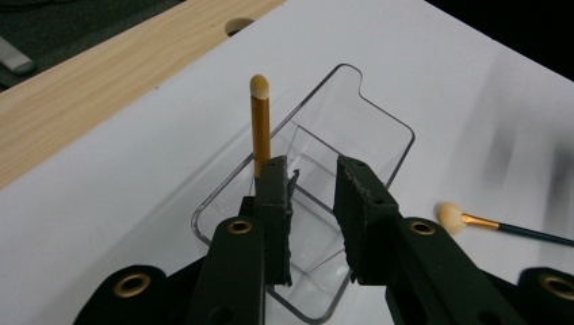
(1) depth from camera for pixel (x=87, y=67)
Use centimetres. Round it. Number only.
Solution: 28
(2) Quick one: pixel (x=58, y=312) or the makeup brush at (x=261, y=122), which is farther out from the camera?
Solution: pixel (x=58, y=312)
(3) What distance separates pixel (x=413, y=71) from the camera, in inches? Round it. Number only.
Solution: 14
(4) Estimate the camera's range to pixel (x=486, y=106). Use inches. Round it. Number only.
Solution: 14
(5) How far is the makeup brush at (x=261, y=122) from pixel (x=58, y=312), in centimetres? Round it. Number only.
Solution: 17
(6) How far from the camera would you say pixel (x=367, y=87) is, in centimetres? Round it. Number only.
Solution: 32
